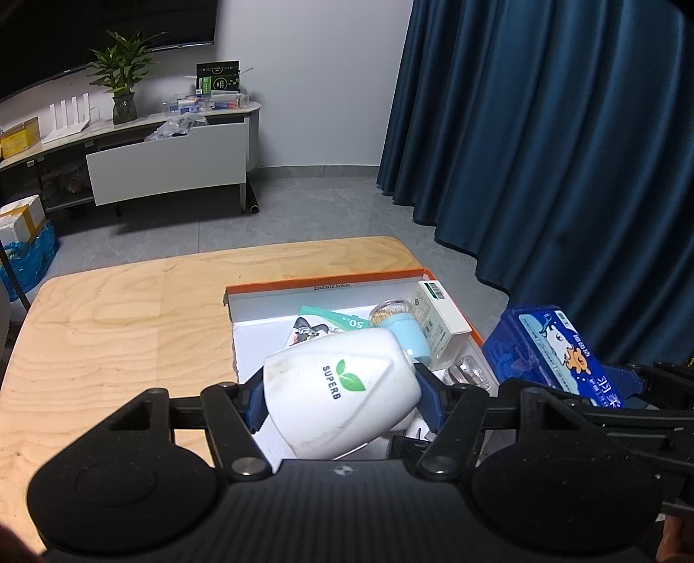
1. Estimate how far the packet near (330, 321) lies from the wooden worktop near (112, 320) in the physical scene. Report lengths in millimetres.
about 251 mm
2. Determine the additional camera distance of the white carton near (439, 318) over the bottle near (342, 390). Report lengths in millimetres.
about 179 mm
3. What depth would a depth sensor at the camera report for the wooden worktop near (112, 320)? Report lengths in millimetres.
about 300 mm
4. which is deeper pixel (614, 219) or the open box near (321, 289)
pixel (614, 219)
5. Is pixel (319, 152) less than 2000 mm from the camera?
yep
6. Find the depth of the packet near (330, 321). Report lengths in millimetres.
about 301 mm
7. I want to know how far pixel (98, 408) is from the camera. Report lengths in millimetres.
about 218 mm
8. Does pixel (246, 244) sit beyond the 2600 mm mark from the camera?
nope
